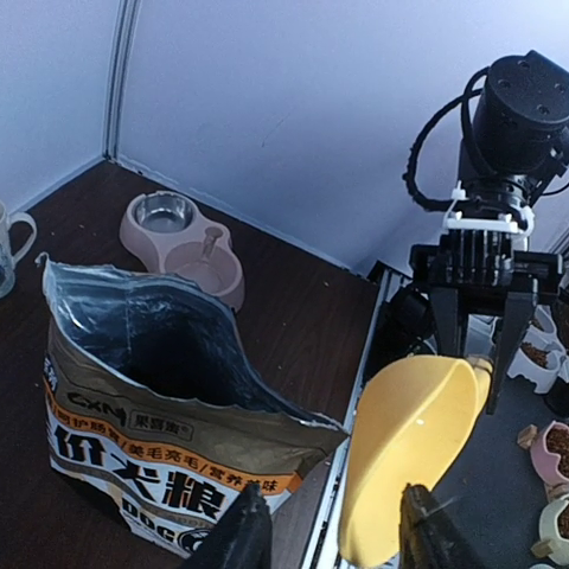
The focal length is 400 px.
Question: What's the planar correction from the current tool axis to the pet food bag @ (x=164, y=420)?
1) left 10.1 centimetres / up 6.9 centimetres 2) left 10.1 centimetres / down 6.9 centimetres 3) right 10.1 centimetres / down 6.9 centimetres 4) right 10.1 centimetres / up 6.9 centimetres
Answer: 2

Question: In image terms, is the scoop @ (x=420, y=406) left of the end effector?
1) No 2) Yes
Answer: 1

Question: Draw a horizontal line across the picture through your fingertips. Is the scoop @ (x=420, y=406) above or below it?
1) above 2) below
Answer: 1

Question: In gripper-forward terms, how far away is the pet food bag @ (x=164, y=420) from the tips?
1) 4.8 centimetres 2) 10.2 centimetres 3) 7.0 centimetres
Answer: 2

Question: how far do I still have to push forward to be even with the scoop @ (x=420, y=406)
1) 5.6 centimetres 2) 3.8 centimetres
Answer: 2

